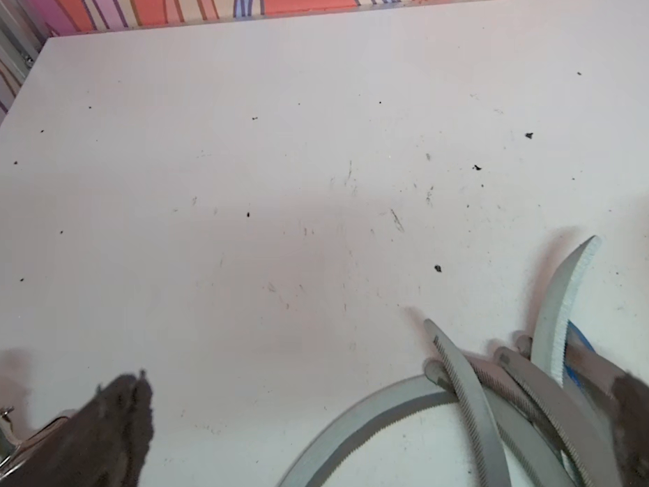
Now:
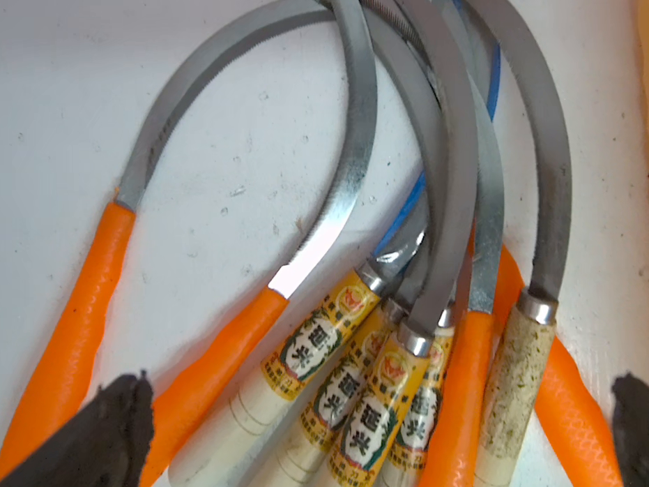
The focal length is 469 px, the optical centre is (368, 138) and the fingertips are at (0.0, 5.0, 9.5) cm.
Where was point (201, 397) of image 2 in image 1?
out of view
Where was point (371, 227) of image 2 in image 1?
out of view
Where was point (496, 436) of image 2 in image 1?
out of view
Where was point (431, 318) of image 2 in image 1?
out of view
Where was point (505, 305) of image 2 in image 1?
out of view
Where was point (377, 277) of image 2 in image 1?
out of view
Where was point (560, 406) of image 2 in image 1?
out of view
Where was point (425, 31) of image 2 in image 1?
[554, 411]
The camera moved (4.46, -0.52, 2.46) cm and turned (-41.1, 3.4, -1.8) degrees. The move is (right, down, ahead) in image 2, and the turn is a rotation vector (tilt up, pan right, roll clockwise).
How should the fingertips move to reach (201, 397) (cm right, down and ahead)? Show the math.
Same point in image 1: out of view, so can't triangulate
Depth ≈ 23.0 cm
Right of the camera ≈ -8.2 cm
Down from the camera ≈ 11.9 cm
Offset = (right, down, depth) − fingertips = (-8.2, 11.9, 23.0) − (0.0, 5.0, 9.5) = (-8.2, 6.9, 13.5) cm
Between the fingers? no
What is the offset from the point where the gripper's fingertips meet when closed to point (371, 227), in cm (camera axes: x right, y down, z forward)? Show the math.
Same point in image 1: out of view, so can't triangulate
Depth ≈ 24.3 cm
Right of the camera ≈ 0.2 cm
Down from the camera ≈ 4.3 cm
Offset = (right, down, depth) − fingertips = (0.2, 4.3, 24.3) − (0.0, 5.0, 9.5) = (0.2, -0.7, 14.8) cm
Between the fingers? no
